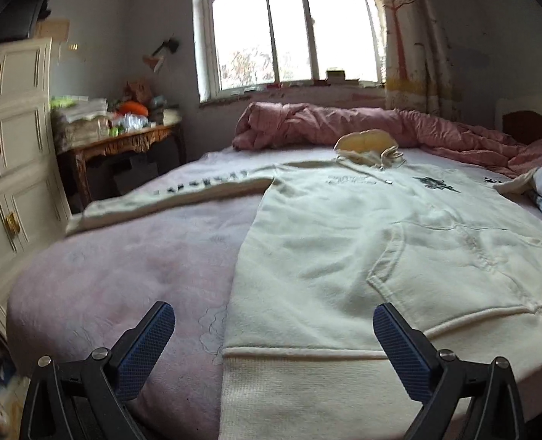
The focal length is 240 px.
1. How far into the scene is the point at (271,424), counting from the camera (cm)? Round it. Format: JSON
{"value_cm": 8}
2. Report the depth value at the point at (172,91). [cm] Round it. Format: JSON
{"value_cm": 142}
3. I want to know how far the point at (304,43) is from the point at (271,424). [cm] Round it. Format: JSON
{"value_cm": 185}
4. distance from the point at (172,91) to the point at (412,352) (cm)? Round it. Format: JSON
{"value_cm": 185}
5. depth from camera for the point at (137,159)
[cm] Round it. Format: JSON
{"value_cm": 142}
6. When you look at this photo, can you tell me which of the two, the point at (304,43) or the point at (412,352), is positioned farther away from the camera that took it? Format: JSON
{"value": "point at (304,43)"}
7. How far does the point at (327,154) lie from the point of view of this shot (cm)? Round it. Format: JSON
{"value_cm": 89}
8. Range to the point at (339,167) (cm)? Round it. Format: JSON
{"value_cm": 64}
